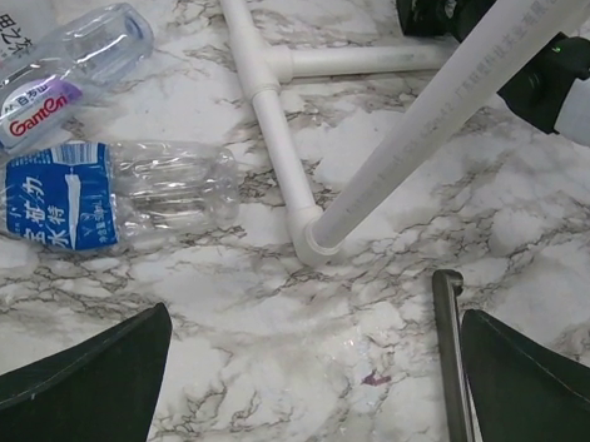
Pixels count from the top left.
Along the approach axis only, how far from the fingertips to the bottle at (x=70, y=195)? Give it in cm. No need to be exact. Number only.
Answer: 18
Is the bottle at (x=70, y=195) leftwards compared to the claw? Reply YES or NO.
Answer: YES.
